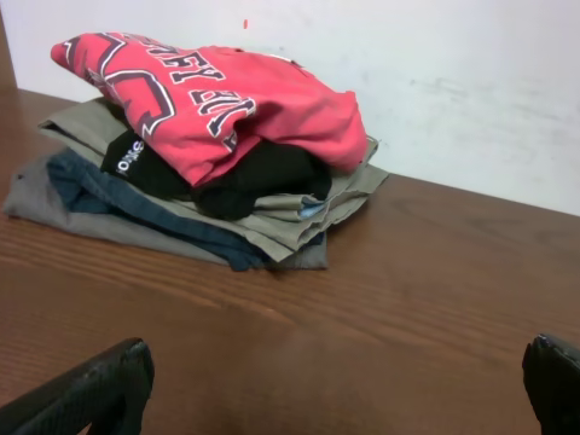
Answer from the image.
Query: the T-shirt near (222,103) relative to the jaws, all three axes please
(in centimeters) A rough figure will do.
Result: 9 centimetres left, then 2 centimetres up, then 25 centimetres forward
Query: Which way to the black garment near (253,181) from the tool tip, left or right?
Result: left
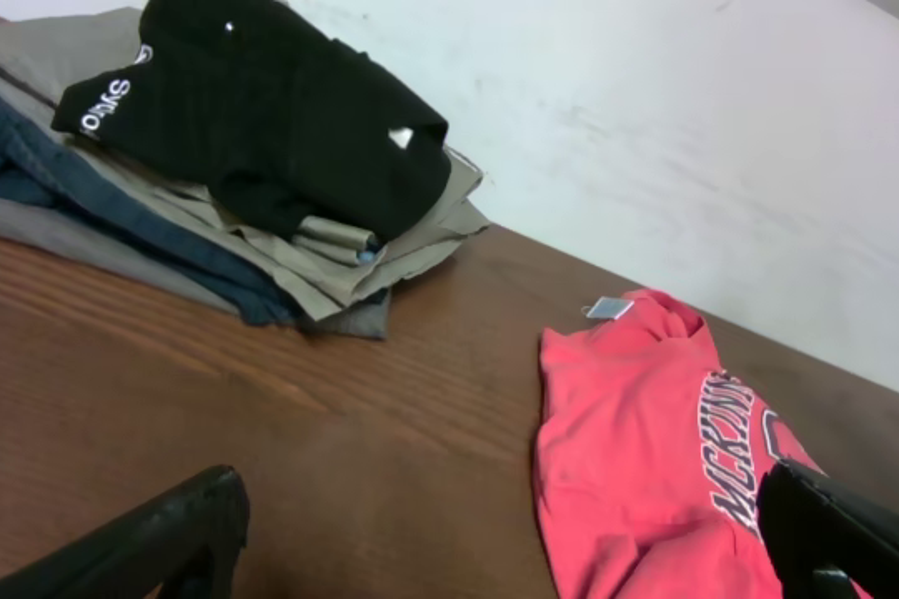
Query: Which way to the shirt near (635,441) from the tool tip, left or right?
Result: right
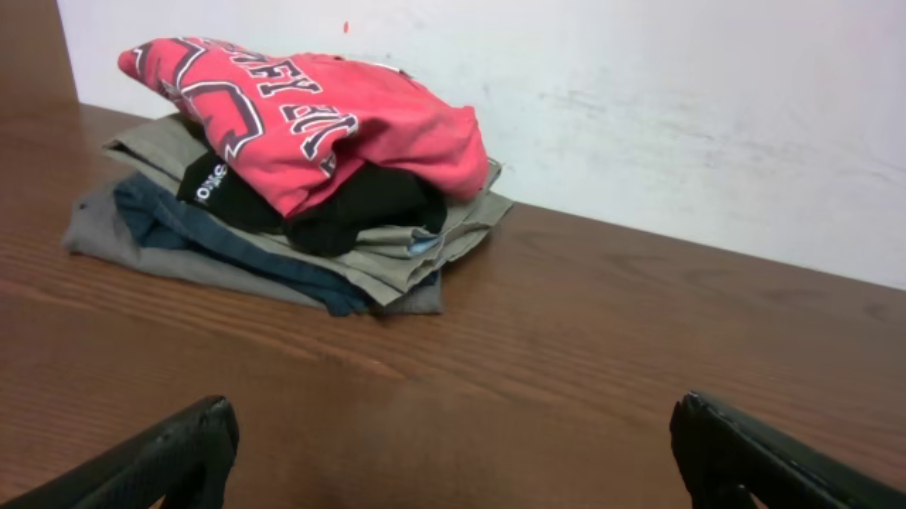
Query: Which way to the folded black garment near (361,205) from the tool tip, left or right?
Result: left
